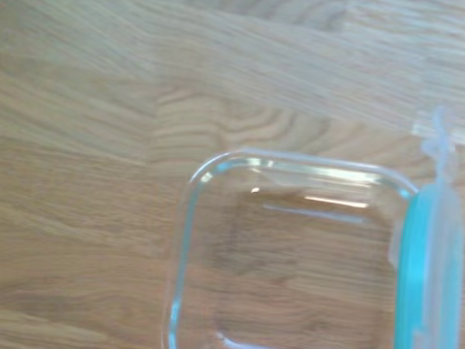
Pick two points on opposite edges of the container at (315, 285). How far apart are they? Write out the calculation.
Actual size ≈ 16.5 cm
Opposite edges: (174, 255), (462, 255)
Size in pixels = 462 - 174 = 288 px
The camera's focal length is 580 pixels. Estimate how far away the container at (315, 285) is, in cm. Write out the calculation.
Distance = focal length × actual size / size in pixels = 580 × 16.5 / 288 = 33.2 cm
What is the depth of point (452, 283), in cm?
32.7
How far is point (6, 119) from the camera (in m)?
0.356
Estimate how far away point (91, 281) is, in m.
0.344
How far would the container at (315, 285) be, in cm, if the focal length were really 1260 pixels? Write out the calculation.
Distance = focal length × actual size / size in pixels = 1260 × 16.5 / 288 = 72.2 cm
